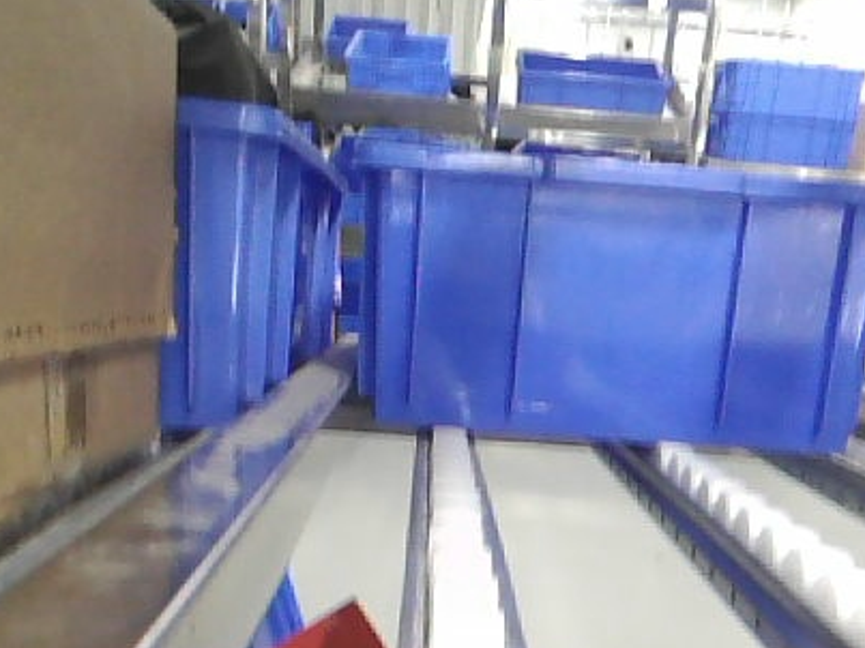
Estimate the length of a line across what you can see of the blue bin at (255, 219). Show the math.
Actual size ≈ 16.5 cm
Edge pixels: (242, 409), (263, 107)
Apparent size = sqrt((263 - 242)^2 + (409 - 107)^2) = 303 px
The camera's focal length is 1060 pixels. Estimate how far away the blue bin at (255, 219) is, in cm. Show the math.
Distance from the camera = focal length * actual size / apparent size = 1060 * 16.5 / 303 = 57.7 cm
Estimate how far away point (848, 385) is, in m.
0.71
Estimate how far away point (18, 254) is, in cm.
36.3
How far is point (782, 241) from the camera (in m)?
0.68
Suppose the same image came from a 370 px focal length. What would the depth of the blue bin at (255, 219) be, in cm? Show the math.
Distance from the camera = focal length * actual size / apparent size = 370 * 16.5 / 303 = 20.1 cm
